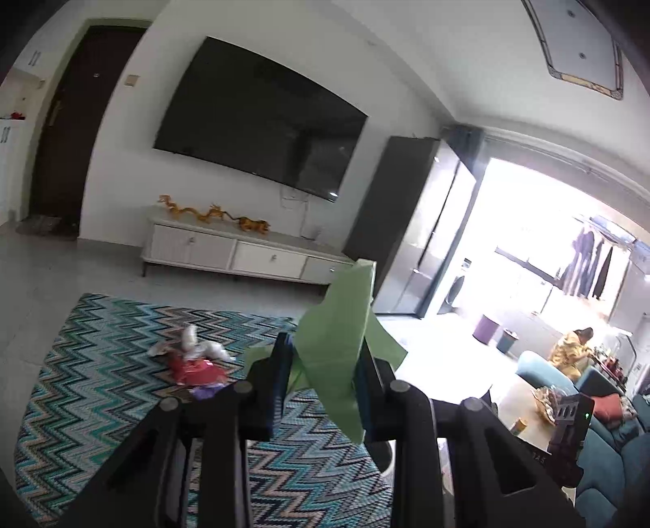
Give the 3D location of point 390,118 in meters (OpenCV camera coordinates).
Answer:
(0.708, -1.616, 2.158)

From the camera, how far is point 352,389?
0.092 meters

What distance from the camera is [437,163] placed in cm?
188.3

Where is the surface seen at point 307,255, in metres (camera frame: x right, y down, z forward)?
(-0.121, -0.150, 2.039)

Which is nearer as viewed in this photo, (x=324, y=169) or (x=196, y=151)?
(x=196, y=151)

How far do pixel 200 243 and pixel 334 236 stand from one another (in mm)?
1353

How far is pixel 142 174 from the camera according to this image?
4.286ft

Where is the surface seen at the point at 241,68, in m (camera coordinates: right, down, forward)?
(-0.577, -1.465, 1.255)

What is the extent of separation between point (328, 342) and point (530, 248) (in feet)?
14.299

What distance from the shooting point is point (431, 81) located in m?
1.859

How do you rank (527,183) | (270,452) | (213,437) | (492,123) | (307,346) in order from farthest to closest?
(527,183)
(492,123)
(270,452)
(307,346)
(213,437)

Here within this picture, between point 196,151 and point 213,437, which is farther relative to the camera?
point 196,151

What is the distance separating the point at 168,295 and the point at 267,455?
1343 mm

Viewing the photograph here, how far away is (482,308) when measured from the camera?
3477 millimetres

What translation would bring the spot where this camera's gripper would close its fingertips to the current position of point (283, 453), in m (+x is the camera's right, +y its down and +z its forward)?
(-0.062, 0.254, 0.193)

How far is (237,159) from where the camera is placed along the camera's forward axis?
1615mm

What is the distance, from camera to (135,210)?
4.543 ft

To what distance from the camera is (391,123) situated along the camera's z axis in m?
2.194

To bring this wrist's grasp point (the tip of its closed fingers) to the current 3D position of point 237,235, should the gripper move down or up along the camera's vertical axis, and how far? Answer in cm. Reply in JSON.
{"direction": "up", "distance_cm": 30.3}

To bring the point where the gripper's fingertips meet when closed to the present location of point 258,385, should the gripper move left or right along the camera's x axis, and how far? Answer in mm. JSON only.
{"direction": "left", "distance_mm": 22}

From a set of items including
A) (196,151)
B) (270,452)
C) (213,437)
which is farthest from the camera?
(196,151)

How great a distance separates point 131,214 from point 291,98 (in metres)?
1.482

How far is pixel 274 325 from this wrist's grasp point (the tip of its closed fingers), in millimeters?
564

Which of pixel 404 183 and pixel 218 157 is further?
pixel 404 183

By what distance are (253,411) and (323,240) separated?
2.396m

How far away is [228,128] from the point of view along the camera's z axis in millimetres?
1461

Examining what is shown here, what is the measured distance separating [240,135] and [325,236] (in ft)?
4.130
